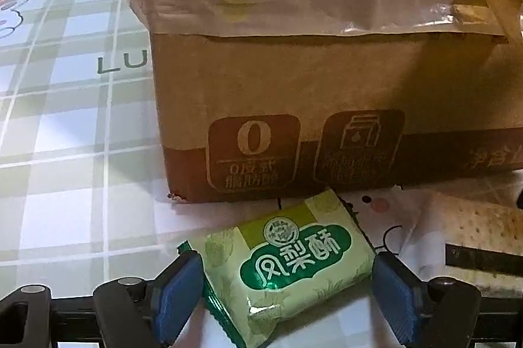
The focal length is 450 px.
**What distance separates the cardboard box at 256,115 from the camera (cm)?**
16.1 cm

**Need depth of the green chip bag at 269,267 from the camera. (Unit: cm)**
15.9 cm

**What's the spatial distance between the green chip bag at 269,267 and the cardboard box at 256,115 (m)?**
0.056 m

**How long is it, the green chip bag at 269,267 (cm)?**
6.7 cm

